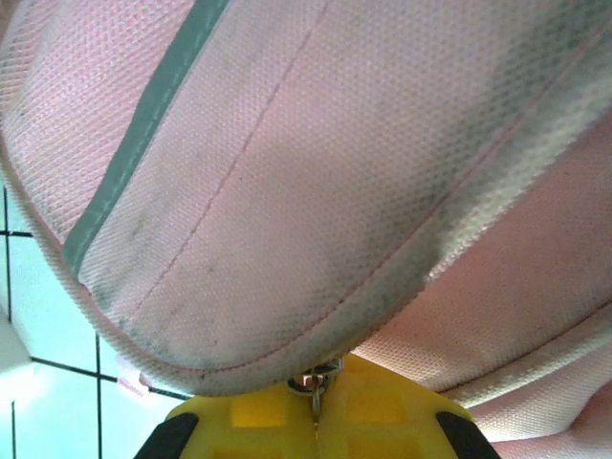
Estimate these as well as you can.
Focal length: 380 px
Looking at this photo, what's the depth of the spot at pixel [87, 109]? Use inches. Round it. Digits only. 4
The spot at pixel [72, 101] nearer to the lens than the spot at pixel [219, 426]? no
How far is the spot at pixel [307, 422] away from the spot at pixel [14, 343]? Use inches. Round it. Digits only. 13
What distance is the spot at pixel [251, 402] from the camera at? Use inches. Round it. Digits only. 3
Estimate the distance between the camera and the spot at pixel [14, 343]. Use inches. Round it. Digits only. 12
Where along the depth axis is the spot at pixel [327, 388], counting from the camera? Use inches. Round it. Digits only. 3
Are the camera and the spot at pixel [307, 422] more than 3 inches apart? no
